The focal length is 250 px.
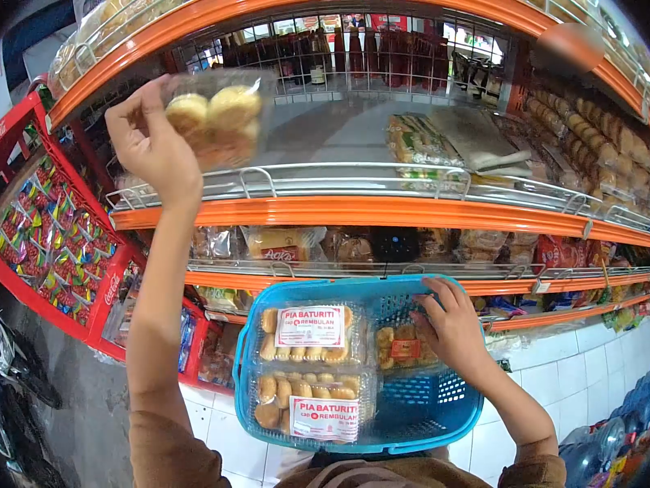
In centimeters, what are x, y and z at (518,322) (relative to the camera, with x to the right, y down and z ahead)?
(62.2, 24.4, 59.1)

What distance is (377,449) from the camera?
0.25 m

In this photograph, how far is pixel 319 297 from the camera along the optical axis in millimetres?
436

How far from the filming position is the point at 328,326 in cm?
35.2

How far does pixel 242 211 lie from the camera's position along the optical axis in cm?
31.7

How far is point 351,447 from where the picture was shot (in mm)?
250

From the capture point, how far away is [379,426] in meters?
0.41

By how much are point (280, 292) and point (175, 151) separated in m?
0.32

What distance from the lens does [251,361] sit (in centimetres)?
35.2

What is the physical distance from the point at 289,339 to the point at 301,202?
0.644 ft

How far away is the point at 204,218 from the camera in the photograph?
0.32m

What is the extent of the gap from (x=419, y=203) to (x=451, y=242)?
0.663ft

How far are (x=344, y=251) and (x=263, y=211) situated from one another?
17.5 cm

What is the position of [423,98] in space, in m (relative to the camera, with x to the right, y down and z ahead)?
(0.248, -0.368, 0.518)

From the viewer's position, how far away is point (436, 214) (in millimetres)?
307

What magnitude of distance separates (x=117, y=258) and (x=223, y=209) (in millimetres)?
330

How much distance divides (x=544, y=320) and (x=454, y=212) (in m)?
0.73

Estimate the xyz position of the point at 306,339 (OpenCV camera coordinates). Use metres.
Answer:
(-0.026, 0.137, 0.342)
